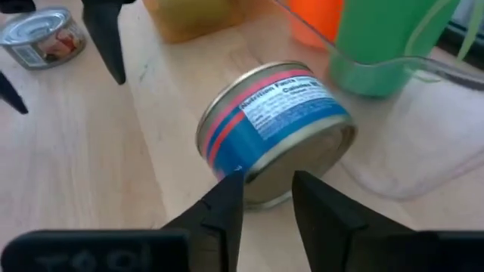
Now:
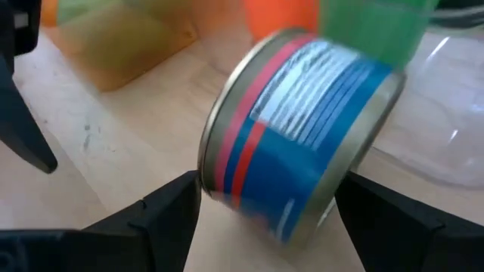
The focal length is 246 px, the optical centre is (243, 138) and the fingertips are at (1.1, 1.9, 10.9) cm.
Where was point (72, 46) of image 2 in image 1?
[153, 4]
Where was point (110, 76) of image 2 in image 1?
[172, 34]
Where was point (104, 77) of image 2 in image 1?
[168, 33]
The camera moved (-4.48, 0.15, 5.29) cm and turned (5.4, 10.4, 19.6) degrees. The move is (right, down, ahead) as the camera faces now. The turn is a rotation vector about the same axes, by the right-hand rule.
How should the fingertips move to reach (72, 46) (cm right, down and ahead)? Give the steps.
Match in image 1: (153, 4)
Lens distortion: small
Corrected for the turn = (153, 4) rotated by (-5.4, -10.4, -19.6) degrees = (64, 68)
Disparity in y = 68 − 46 = 22 px
Pixels from centre = 68 − 138 = -70 px
Depth = (focal length × move down − pixels from centre × move ahead) / disparity = (246 × 0.15 − (-70) × 5.29) / 22 = (36.9 − (-370.3)) / 22 = 407.2 / 22 = 18.5 cm
Right of the camera = (x − centre x) × depth / focal length = (72 − 243) × 18.5 / 246 = -12.9 cm
Down from the camera = (y − centre y) × depth / focal length = (46 − 138) × 18.5 / 246 = -6.9 cm
From the fingertips = (right, down, depth) − fingertips = (-12.9, -6.9, 18.5) − (1.1, 1.9, 10.9) = (-14.0, -8.8, 7.6) cm
Between the fingers? no
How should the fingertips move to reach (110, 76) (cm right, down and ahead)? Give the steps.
Match in image 1: (172, 34)
Lens distortion: small, but there's too little parallax to triangulate reliably
Estimated depth ≈ 21.4 cm
Right of the camera = (x − centre x) × depth / focal length = (110 − 243) × 21.4 / 246 = -11.6 cm
Down from the camera = (y − centre y) × depth / focal length = (76 − 138) × 21.4 / 246 = -5.4 cm
From the fingertips = (right, down, depth) − fingertips = (-11.6, -5.4, 21.4) − (1.1, 1.9, 10.9) = (-12.7, -7.3, 10.5) cm
Between the fingers? no
